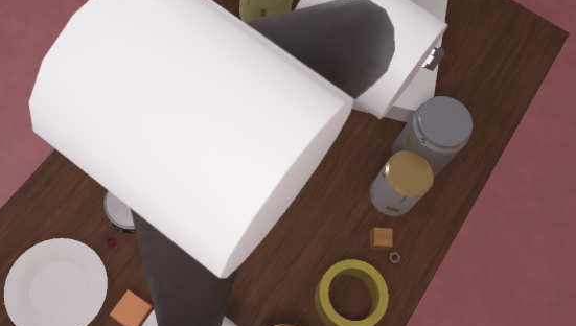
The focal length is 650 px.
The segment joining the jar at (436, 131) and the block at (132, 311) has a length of 50.7cm.
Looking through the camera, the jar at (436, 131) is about 95.5cm away.
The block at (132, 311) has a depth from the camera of 92.2cm.
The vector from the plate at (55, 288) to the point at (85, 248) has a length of 7.0cm.
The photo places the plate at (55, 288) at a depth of 95.8cm.
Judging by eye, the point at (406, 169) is 97.3cm from the camera.
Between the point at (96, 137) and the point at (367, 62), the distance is 19.8cm.
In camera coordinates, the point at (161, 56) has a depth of 22.4cm.
